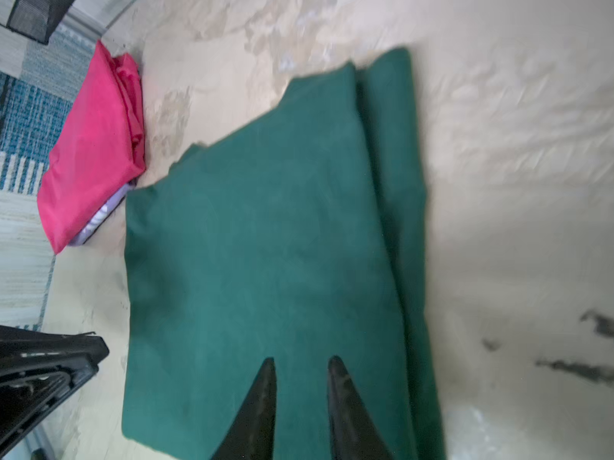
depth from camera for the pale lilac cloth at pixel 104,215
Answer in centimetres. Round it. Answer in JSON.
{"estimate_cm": 37}
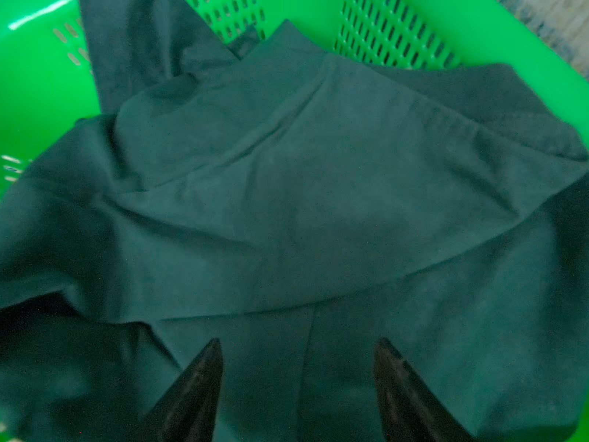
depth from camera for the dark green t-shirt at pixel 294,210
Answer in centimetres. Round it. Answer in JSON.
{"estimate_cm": 14}
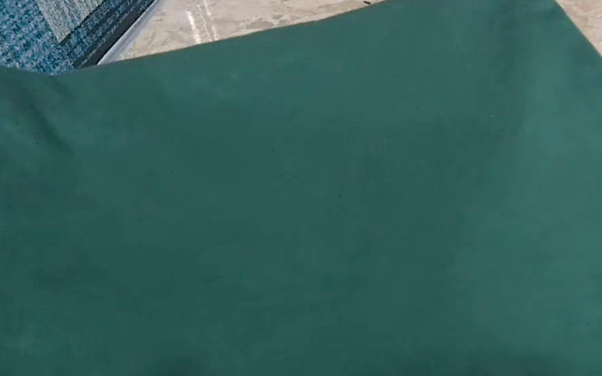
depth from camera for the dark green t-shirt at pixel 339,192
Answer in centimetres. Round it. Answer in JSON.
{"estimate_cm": 16}
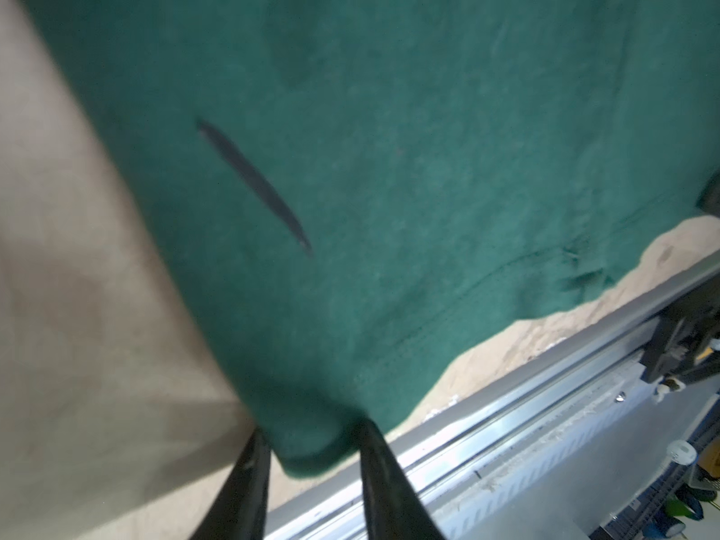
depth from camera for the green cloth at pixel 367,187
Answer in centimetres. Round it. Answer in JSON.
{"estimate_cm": 7}
